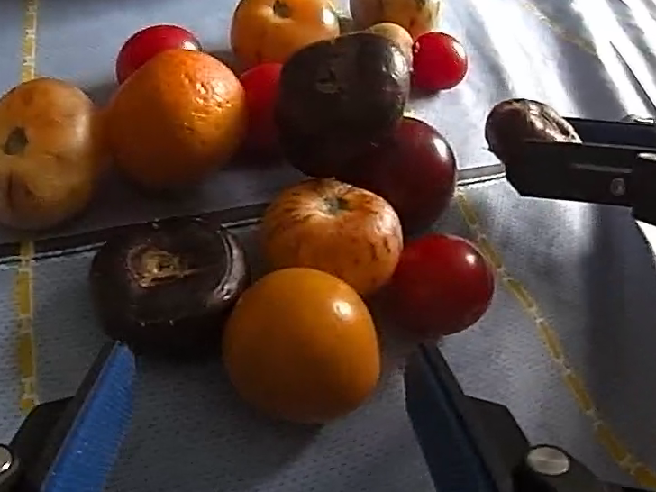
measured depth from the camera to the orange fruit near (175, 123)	15.4 cm.
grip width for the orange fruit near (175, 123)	4.6 cm.
